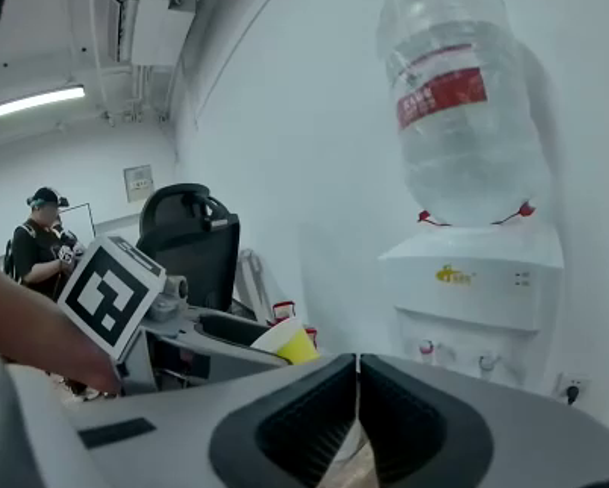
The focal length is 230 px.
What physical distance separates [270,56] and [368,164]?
2.591 feet

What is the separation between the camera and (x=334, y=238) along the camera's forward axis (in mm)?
885

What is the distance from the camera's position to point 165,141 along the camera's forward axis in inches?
122.85

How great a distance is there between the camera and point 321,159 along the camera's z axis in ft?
2.70

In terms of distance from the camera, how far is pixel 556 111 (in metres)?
0.23

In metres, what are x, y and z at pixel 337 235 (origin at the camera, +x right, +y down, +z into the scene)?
(0.122, -0.031, 0.867)

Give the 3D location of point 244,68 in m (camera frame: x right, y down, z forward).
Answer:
(-0.390, -0.983, 1.143)

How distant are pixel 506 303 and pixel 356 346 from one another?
0.85m

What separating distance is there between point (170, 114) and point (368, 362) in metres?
4.06

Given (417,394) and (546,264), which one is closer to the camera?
(417,394)

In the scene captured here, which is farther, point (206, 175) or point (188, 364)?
point (206, 175)

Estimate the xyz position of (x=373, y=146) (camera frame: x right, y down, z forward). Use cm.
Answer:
(19.6, -29.4, 62.6)

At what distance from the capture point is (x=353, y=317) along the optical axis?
0.93 metres

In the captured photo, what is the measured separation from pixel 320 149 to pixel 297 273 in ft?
2.08

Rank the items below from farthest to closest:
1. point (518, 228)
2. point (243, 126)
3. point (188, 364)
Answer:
point (243, 126)
point (518, 228)
point (188, 364)

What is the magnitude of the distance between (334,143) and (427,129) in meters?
0.50

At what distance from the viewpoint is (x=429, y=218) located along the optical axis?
0.39 metres

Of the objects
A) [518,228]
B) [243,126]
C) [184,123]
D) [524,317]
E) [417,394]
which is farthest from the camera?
[184,123]

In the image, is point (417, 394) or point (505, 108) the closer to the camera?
point (417, 394)

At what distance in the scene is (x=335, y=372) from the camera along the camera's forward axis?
0.295 feet

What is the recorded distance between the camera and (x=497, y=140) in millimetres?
226

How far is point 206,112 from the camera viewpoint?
178.2cm

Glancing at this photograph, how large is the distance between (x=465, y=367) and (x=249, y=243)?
1467 millimetres
